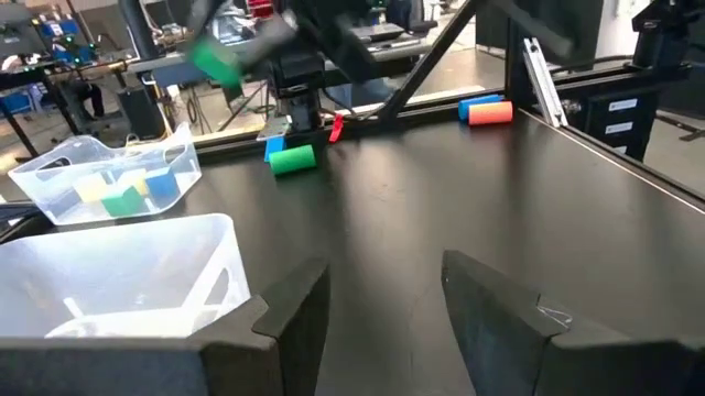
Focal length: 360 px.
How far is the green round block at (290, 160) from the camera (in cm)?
49.6
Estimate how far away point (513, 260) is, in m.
0.284
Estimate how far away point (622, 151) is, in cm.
62.7
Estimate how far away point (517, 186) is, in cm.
37.8
